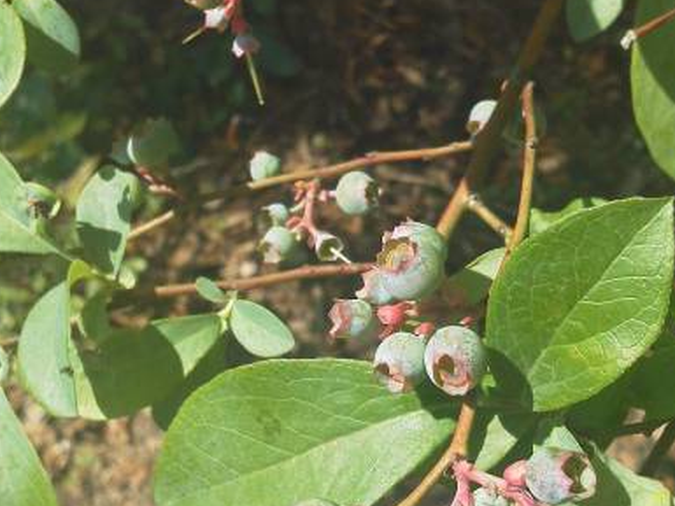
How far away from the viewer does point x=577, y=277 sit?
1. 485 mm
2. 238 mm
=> 2.
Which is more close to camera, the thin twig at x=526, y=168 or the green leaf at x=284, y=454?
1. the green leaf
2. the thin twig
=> 1.
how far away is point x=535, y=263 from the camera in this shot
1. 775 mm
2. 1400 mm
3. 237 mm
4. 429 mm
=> 3.
